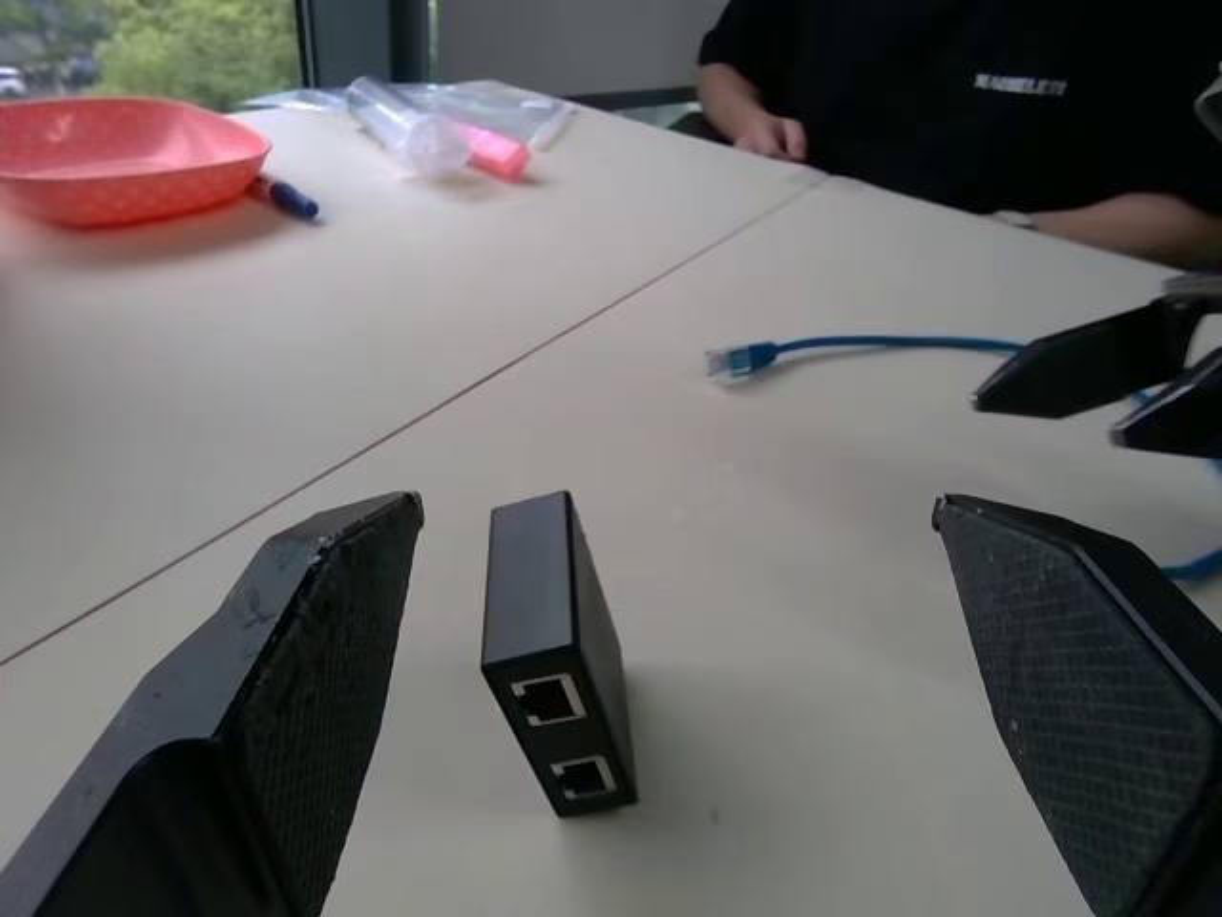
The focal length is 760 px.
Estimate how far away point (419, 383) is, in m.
0.323
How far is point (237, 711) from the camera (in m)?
0.058
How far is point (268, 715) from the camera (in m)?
0.061
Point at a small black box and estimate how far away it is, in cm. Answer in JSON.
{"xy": [556, 652], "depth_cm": 14.0}
